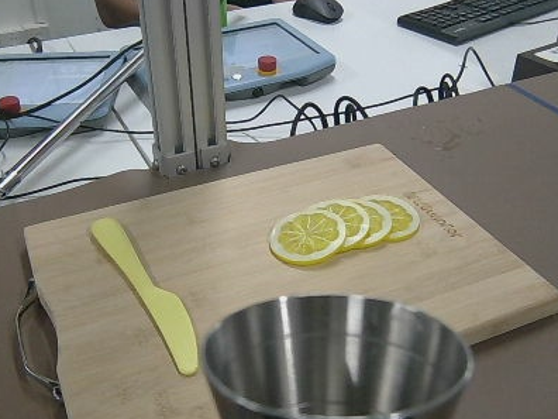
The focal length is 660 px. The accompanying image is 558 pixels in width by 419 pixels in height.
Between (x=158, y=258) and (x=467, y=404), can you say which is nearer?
(x=467, y=404)

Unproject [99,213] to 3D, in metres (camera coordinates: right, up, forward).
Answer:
(-0.145, -0.003, 0.528)

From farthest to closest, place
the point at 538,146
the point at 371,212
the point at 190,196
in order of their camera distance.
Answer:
the point at 538,146, the point at 190,196, the point at 371,212

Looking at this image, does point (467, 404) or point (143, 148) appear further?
point (143, 148)

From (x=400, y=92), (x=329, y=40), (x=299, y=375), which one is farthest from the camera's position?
(x=329, y=40)

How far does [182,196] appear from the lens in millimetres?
549

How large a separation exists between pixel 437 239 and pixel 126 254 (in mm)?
234

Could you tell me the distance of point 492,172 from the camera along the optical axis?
0.61 metres

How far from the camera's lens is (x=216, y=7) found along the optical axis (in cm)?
53.3

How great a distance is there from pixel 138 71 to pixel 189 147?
457 mm

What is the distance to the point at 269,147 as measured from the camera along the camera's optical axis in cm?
64.5

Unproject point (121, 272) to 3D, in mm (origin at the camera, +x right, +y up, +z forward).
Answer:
(-112, -45, 465)

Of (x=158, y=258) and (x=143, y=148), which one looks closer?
(x=158, y=258)

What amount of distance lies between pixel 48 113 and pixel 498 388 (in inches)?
27.15

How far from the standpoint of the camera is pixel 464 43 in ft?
3.83

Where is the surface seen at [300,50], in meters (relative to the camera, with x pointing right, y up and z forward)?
(0.035, 0.257, 1.063)

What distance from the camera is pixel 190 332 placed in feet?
1.36

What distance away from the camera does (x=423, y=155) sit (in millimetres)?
642

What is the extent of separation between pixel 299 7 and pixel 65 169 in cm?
65.3

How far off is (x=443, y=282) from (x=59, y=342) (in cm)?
26.0

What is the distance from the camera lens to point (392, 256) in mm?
484

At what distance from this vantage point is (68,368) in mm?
393

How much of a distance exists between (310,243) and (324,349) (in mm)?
335
